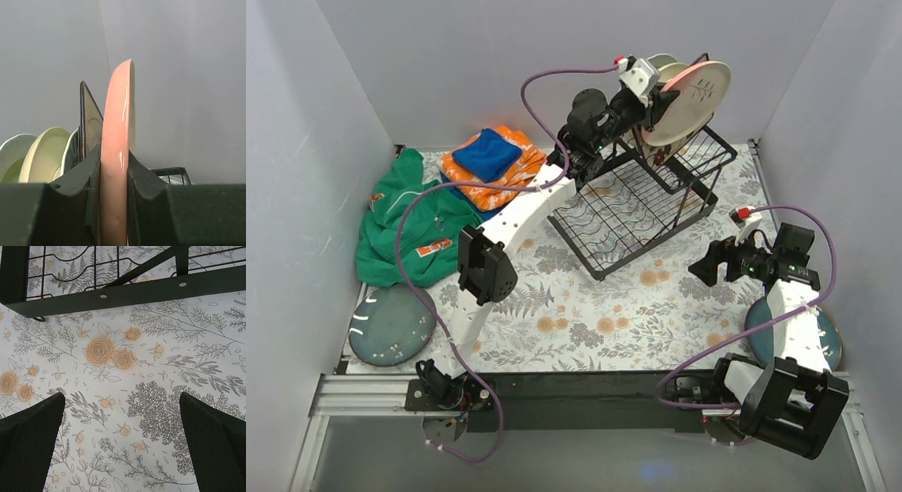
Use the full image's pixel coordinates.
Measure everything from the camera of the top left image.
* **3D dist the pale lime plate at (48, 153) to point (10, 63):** 240mm.
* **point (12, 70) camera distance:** 369mm.
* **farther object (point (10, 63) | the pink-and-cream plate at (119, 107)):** Point (10, 63).
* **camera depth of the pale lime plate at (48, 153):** 221mm.
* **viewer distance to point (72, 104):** 518mm.
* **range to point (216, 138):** 551mm.
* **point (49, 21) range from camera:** 418mm.
